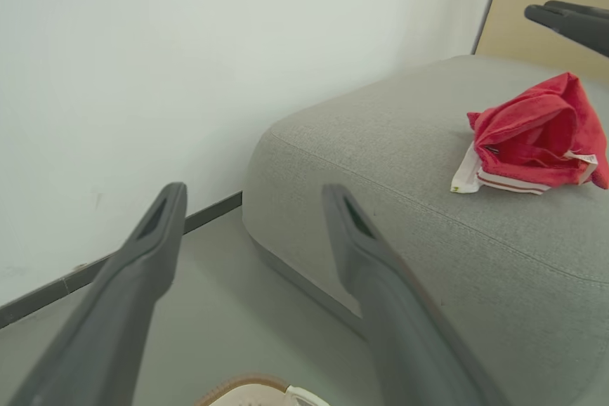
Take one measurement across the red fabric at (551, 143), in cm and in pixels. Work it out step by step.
True size ≈ 14.8 cm
Opposite edges: (485, 171), (600, 124)
Apparent size = √((600 - 485)² + (171 - 124)²) = 124 px
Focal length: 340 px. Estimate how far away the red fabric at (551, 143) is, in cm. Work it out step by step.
Distance = focal length × true size / apparent size = 340 × 14.8 / 124 = 40.6 cm
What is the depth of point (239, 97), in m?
0.824
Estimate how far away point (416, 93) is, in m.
0.728
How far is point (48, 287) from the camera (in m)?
0.673
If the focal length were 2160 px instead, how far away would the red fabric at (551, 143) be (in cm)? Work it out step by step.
Distance = focal length × true size / apparent size = 2160 × 14.8 / 124 = 257.8 cm
